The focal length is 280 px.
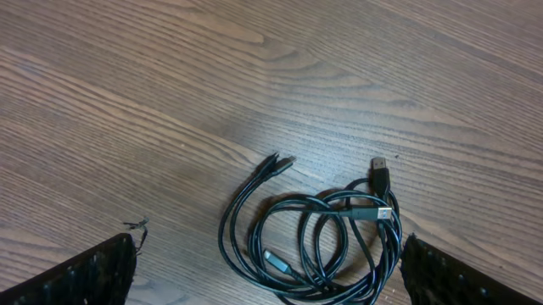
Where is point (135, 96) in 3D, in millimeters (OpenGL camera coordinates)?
(-146, 60, -292)

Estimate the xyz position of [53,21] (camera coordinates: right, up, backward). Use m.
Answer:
(-0.234, 0.140, -0.292)

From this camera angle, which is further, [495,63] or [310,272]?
[495,63]

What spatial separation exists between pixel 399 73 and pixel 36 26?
0.399m

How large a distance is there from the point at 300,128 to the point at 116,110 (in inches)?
7.73

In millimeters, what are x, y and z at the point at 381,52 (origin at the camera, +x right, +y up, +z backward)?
(125, 115, -315)

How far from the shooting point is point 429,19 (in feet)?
1.058

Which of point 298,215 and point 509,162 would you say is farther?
point 509,162

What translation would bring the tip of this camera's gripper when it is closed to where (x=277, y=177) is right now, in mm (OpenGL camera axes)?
(6, 7, -200)

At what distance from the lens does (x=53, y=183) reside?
28.0cm

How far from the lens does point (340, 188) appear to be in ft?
0.982

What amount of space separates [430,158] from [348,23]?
0.180m

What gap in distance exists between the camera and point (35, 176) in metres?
0.279

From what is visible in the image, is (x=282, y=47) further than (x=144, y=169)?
Yes

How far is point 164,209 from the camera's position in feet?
0.935

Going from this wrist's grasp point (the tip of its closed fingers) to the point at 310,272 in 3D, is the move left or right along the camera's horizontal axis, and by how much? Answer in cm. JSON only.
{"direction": "right", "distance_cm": 4.2}

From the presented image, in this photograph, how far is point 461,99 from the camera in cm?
31.8

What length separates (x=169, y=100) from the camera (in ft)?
0.963

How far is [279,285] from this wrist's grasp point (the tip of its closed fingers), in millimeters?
210

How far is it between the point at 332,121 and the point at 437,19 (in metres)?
0.180

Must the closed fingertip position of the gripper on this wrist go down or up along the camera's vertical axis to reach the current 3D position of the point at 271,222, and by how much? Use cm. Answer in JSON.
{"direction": "down", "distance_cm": 4.0}

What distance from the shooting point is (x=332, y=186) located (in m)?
0.299

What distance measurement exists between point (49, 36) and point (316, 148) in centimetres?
30.9

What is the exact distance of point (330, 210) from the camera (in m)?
0.283

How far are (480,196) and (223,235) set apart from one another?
0.291 meters
